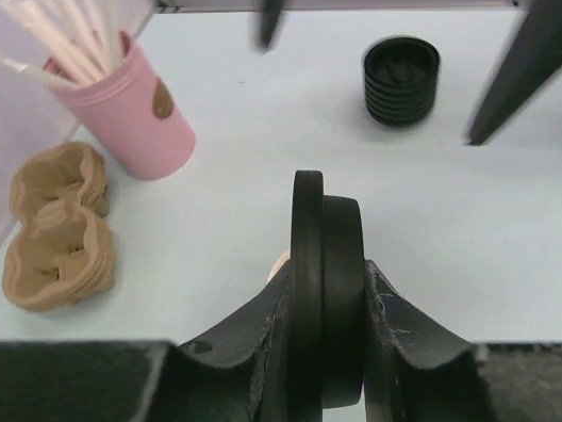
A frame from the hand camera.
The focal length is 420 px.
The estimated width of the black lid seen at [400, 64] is 0.082 metres.
